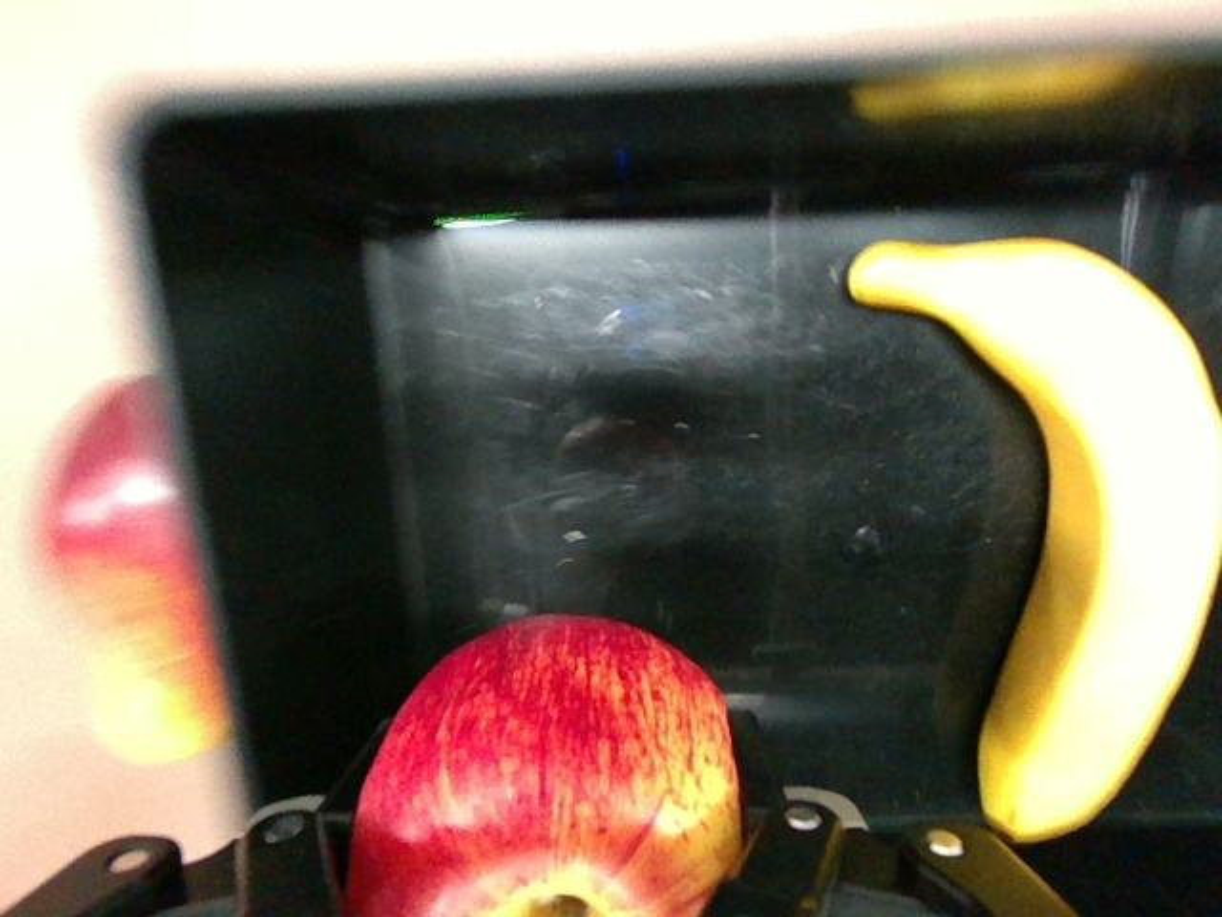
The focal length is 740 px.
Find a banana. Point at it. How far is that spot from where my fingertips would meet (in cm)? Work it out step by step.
Where the fingertips would meet: at (570, 746), depth ≈ 16.4 cm
Banana: at (1110, 373), depth ≈ 19.2 cm
Forward = object depth − fingertip depth = 19.2 − 16.4 = 2.8 cm
Right of the fingertips ≈ 14.0 cm
Down from the fingertips ≈ -8.7 cm
Distance = √(forward² + right² + down²) = √(2.8² + 14.0² + (-8.7)²) = 16.7 cm
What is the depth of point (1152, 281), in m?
0.22
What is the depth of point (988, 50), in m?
0.12
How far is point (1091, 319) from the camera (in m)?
0.19
